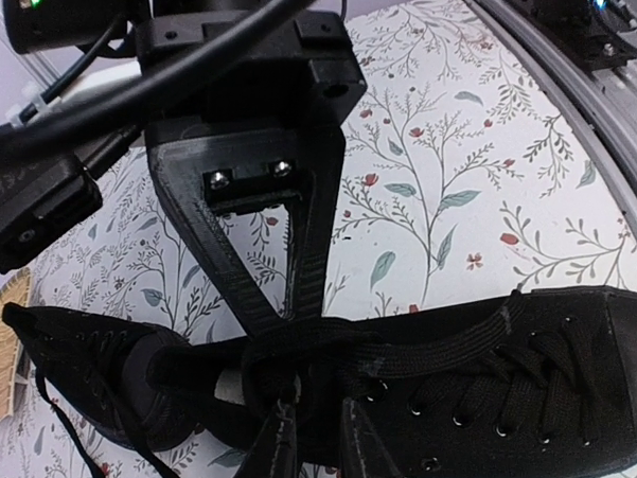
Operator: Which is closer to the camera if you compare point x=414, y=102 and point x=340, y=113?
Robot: point x=340, y=113
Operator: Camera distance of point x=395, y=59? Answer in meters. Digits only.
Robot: 0.337
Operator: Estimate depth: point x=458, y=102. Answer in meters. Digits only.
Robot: 0.268
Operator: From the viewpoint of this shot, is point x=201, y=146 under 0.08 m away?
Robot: no
